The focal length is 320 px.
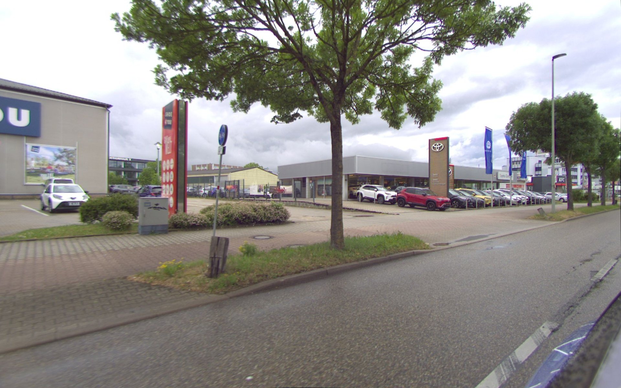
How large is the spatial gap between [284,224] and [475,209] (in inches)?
741

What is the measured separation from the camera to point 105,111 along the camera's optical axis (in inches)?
1422

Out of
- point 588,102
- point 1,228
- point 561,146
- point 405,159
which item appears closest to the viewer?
point 1,228

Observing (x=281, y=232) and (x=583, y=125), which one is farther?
(x=583, y=125)

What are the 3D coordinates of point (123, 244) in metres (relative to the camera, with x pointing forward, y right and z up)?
(8.07, -4.61, -1.30)

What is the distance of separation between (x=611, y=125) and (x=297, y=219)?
2998 centimetres

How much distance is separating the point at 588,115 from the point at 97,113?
44734mm

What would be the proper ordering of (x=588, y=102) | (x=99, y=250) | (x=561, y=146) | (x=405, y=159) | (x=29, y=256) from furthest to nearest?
1. (x=405, y=159)
2. (x=561, y=146)
3. (x=588, y=102)
4. (x=99, y=250)
5. (x=29, y=256)

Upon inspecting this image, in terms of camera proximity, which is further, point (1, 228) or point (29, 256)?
point (1, 228)

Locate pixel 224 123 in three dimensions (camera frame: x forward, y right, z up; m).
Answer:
(9.25, -2.36, 1.84)

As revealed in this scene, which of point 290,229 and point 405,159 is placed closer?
point 290,229

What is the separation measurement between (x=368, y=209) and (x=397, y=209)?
7.59ft

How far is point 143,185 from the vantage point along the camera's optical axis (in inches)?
790

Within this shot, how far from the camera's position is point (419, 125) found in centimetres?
910

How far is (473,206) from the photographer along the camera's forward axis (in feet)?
94.1

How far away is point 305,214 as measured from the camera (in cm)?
1804

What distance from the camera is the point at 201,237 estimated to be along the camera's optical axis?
9.41 meters

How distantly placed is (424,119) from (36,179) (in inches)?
1476

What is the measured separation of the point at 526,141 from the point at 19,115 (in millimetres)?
44624

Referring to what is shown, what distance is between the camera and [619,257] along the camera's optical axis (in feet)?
25.2

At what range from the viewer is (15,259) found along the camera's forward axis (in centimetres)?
635

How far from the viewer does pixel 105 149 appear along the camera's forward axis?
3609 centimetres

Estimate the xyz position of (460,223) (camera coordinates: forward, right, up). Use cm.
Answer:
(1463, 700, -146)
